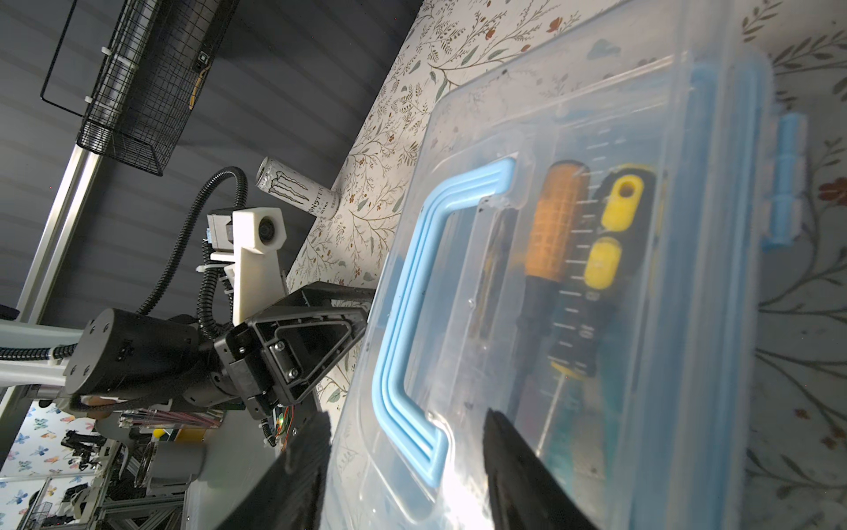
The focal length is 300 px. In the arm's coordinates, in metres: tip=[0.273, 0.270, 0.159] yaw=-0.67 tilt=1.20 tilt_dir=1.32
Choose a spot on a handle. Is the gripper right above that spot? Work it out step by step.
Handle: pixel (419, 438)
Going straight down, the gripper lands at: (577, 438)
Gap right in the image ≈ -0.031 m
Gap up in the image ≈ -0.001 m
Image right, in the arm's axes = (cos(yaw), sin(yaw)) = (cos(-0.67), sin(-0.67)) = (0.784, -0.621)
Image up, in the arm's axes = (-sin(yaw), cos(yaw)) = (0.621, 0.784)
Move = gap right × image right + gap up × image up = -0.031 × (0.784, -0.621) + (-0.001) × (0.621, 0.784) = (-0.025, 0.018) m
Goal = tip + move = (0.273, 0.270) + (-0.025, 0.018) = (0.248, 0.288) m
Distance to move = √((-0.025)² + 0.018²) = 0.031 m
Lined up (within 0.02 m)? 0.031 ≥ 0.02, so no
